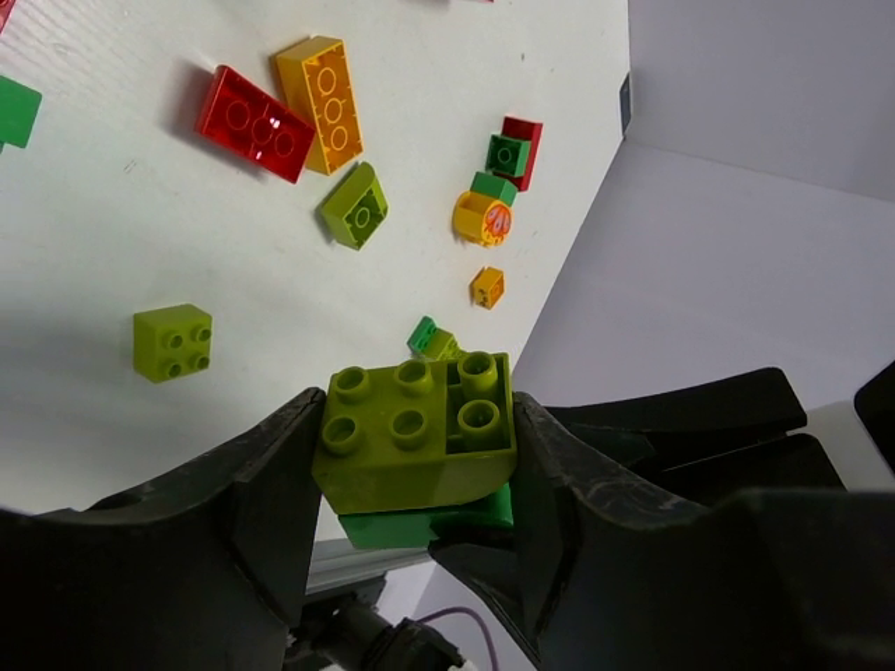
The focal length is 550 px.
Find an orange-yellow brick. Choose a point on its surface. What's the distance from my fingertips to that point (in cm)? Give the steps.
Where the fingertips would meet: at (417, 402), depth ≈ 14.9 cm
Orange-yellow brick: at (312, 69), depth ≈ 28.0 cm
Ahead = object depth - fingertip depth = 28.0 - 14.9 = 13.1 cm
Right of the fingertips ≈ -5.9 cm
Down from the fingertips ≈ -15.6 cm
Distance = √(ahead² + right² + down²) = √(13.1² + (-5.9)² + (-15.6)²) = 21.2 cm
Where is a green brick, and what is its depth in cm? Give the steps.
Pixel: (172, 336)
Edges: (172, 306), (172, 378)
Span in pixels = 378 - 306 = 72 px
True span ≈ 3.7 cm
Depth = focal length · true span / span in pixels = 550 · 3.7 / 72 = 28.3 cm
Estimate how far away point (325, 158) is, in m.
0.305
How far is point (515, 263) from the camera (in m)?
0.670
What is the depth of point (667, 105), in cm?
79.6
